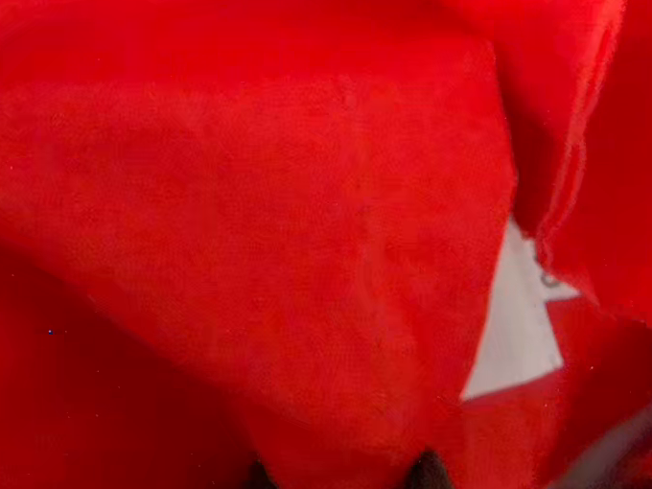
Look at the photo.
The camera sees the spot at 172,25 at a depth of 7.9 cm.
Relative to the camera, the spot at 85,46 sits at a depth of 7.6 cm.
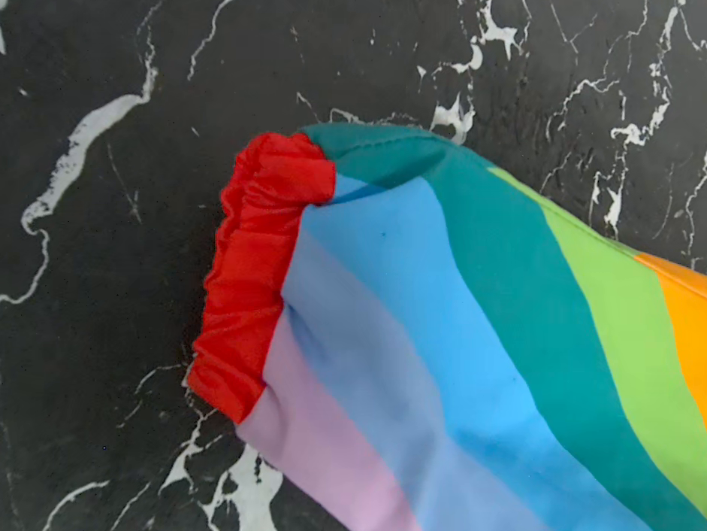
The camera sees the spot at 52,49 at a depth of 14.3 cm.
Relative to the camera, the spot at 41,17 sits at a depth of 14.3 cm.
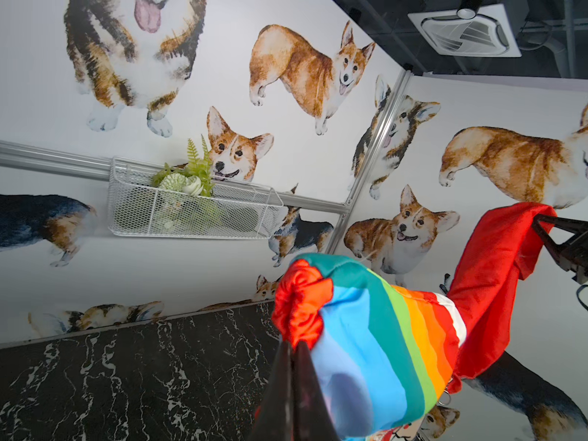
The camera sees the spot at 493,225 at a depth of 42.5 cm.
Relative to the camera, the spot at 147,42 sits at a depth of 44.9 cm.
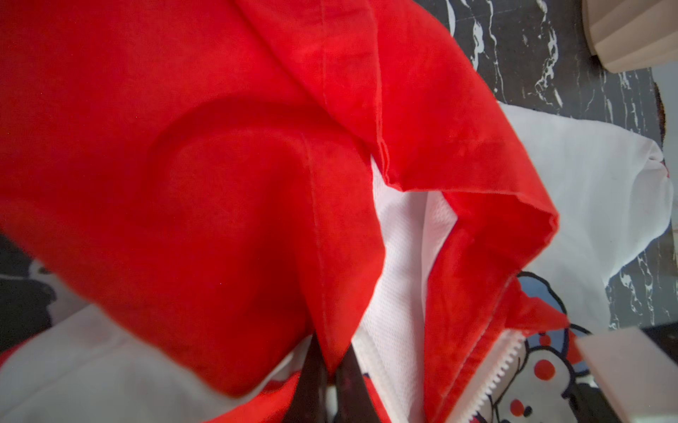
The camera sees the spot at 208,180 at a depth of 8.8 cm.
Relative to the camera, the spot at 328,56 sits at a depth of 8.9 cm.
